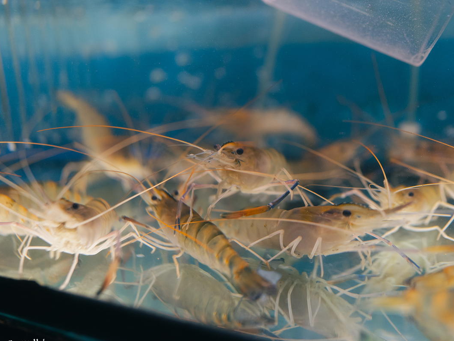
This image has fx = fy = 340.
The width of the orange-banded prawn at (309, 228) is 1.1 inches.
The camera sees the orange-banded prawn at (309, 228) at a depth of 7.4 inches.
